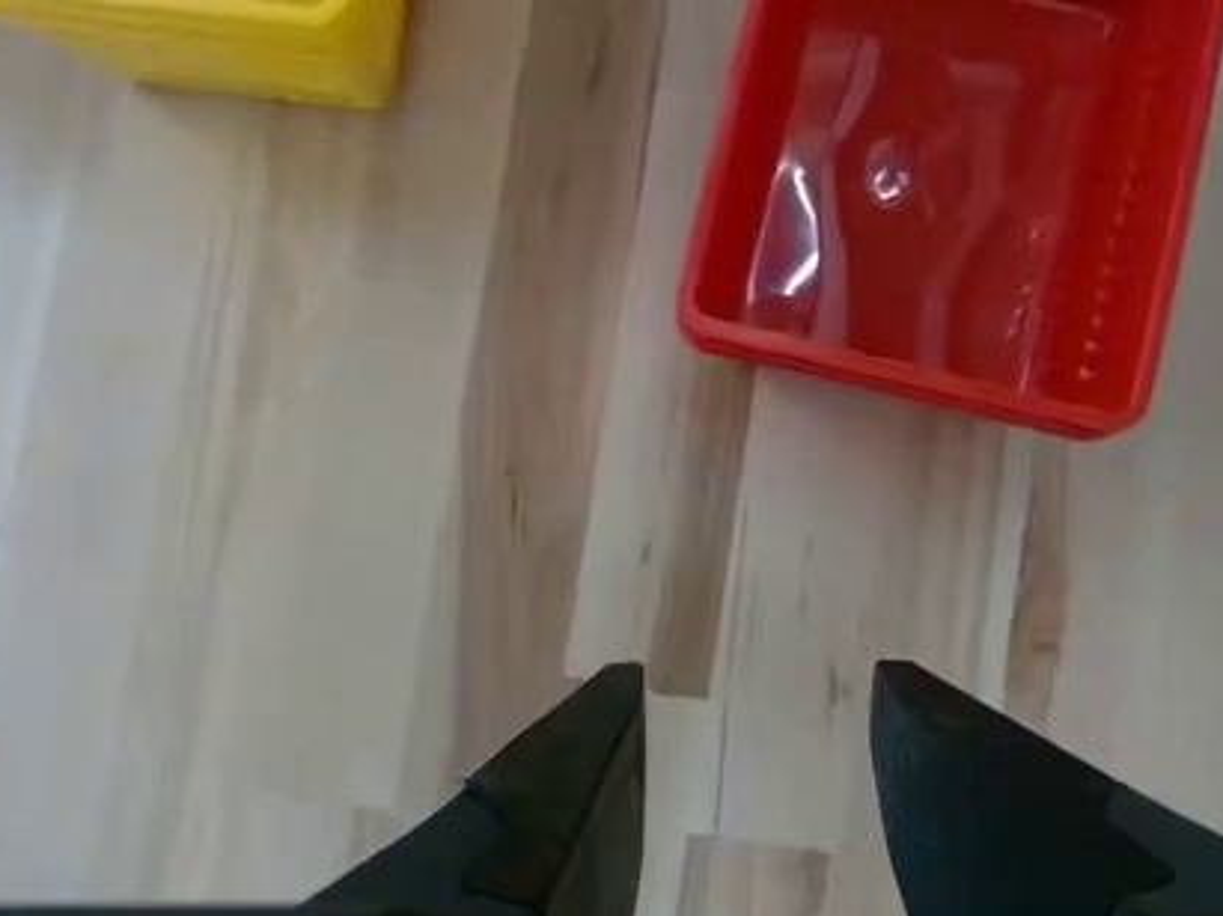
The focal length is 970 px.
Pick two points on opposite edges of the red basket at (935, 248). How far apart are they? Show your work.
True size ≈ 11.6 cm
Opposite edges: (717, 132), (1187, 226)
Size in pixels = sqrt((1187 - 717)^2 + (226 - 132)^2) = 479 px
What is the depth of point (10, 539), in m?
0.297
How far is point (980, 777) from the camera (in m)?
0.078
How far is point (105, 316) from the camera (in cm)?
30.2
